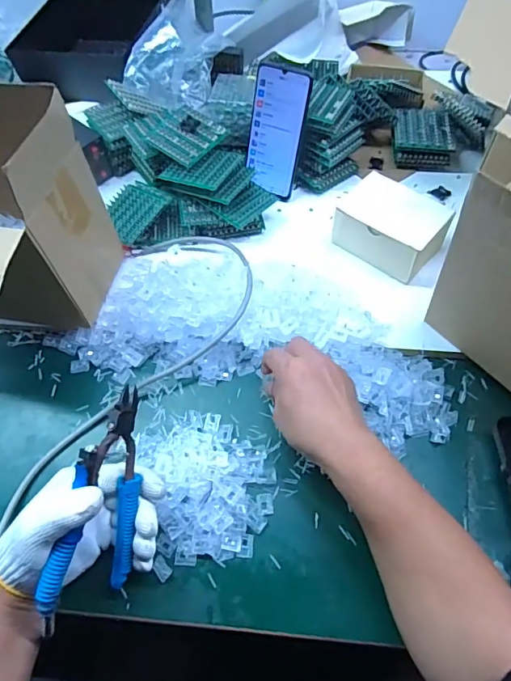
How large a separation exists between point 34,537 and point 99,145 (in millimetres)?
531

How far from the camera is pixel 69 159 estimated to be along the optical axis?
48.3cm

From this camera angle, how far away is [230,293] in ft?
1.82

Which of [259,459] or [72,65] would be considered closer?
[259,459]

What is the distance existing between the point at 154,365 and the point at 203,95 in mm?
401

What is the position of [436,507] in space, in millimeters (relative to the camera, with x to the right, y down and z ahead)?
(151, 140, 397)

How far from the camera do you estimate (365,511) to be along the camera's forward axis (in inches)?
15.93

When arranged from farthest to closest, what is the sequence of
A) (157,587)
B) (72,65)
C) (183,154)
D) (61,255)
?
(72,65), (183,154), (61,255), (157,587)

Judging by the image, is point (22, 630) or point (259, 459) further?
point (259, 459)

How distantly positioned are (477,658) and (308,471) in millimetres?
209

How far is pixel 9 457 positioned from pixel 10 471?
0.055 ft

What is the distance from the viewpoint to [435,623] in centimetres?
37.3

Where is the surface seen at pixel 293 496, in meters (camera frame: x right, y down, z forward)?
(0.039, 0.160, 0.488)

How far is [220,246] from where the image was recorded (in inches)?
25.31

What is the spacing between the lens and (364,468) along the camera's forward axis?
413 millimetres

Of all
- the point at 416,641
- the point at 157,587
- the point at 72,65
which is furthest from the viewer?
the point at 72,65

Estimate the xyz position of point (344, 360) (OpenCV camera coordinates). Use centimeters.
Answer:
(10.2, 2.3, 53.9)

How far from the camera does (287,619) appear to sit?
0.44 meters

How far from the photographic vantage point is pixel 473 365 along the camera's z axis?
551 mm

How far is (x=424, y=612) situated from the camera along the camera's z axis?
0.38 meters

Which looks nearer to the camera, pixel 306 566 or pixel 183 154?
pixel 306 566

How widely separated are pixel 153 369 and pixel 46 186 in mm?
227

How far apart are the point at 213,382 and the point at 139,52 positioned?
17.32 inches
